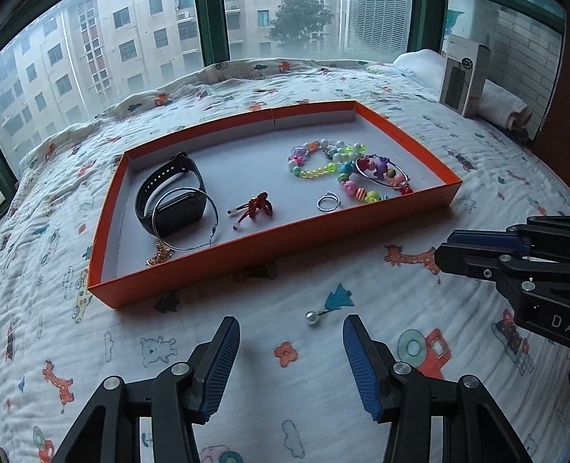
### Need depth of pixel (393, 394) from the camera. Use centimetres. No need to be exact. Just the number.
6

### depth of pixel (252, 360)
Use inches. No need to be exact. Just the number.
5

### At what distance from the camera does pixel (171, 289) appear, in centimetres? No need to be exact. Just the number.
15

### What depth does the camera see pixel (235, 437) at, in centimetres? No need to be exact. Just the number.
9

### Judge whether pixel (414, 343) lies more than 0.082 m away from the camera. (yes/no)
yes

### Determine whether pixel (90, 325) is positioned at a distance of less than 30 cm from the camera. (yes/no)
yes

